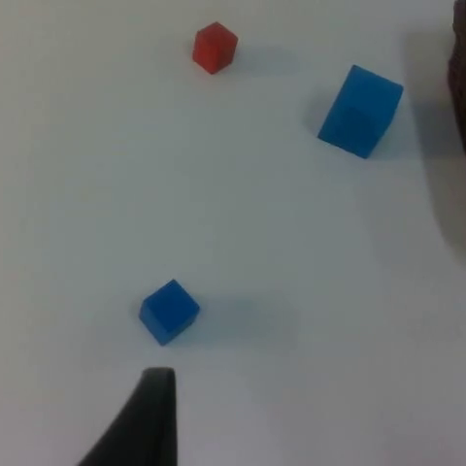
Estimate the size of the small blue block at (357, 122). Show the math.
Real size ≈ 6.7 cm
Opposite edges: (345, 149), (379, 75)
Apparent size = √((379 − 345)² + (149 − 75)²) = 81 px
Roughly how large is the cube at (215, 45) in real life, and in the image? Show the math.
Real size ≈ 3.9 cm
Opposite edges: (201, 65), (227, 29)
Apparent size = √((227 − 201)² + (65 − 29)²) = 44 px
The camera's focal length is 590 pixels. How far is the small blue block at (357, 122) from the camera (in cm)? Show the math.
Distance from the camera = focal length × real size ÷ apparent size = 590 × 6.7 ÷ 81 = 48.8 cm
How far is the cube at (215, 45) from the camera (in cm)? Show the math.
Distance from the camera = focal length × real size ÷ apparent size = 590 × 3.9 ÷ 44 = 52.3 cm
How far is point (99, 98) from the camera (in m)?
0.519
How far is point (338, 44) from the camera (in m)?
0.610
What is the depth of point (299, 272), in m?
0.462
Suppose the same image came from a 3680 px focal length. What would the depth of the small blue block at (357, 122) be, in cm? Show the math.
Distance from the camera = focal length × real size ÷ apparent size = 3680 × 6.7 ÷ 81 = 304.4 cm
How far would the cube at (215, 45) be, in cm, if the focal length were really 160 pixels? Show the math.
Distance from the camera = focal length × real size ÷ apparent size = 160 × 3.9 ÷ 44 = 14.2 cm
